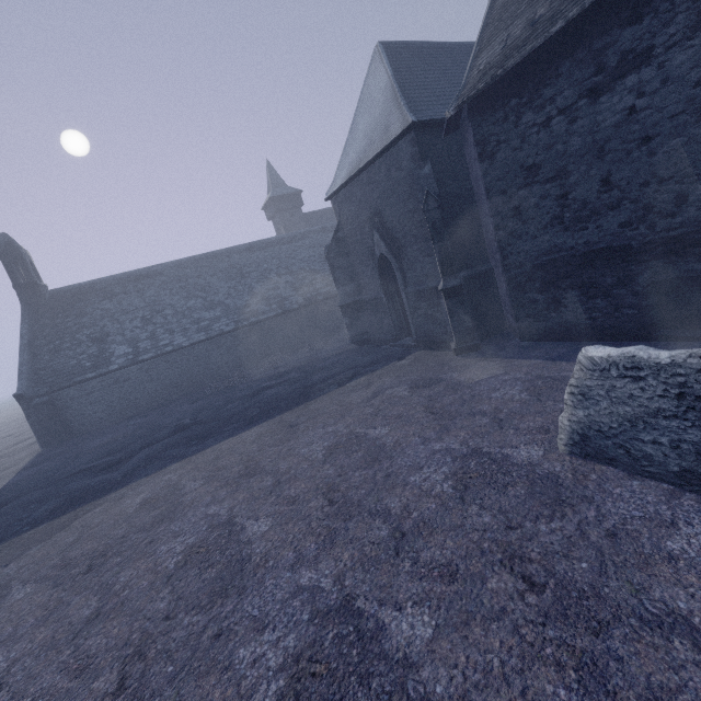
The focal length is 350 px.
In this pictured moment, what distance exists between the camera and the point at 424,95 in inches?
499

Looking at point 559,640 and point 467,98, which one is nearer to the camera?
point 559,640

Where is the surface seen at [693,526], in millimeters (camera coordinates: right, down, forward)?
(3613, 1850, 3688)

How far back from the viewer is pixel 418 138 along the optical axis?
1152 cm

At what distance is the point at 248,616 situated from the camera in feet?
14.3

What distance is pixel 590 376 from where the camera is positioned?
4.68 m

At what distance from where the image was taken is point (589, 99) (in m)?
7.52

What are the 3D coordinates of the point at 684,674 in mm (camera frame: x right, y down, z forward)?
(2498, 2424, 2625)

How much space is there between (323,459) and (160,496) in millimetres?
4268

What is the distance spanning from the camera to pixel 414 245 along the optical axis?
43.5 ft

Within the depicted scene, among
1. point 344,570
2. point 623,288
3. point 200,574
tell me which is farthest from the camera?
point 623,288

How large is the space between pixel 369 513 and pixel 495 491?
1.93 metres

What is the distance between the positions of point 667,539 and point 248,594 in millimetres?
4960

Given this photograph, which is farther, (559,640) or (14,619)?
(14,619)

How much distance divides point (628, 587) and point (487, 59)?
11.5 meters

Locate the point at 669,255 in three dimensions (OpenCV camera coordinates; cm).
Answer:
(673, -200, 738)

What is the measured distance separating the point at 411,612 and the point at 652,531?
273 centimetres

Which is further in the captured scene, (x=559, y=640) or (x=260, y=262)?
(x=260, y=262)

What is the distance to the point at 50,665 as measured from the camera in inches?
181

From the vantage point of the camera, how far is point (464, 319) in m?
11.5

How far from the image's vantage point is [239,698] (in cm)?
346

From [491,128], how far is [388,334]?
29.9ft

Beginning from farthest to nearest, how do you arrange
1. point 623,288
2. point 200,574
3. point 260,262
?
point 260,262
point 623,288
point 200,574
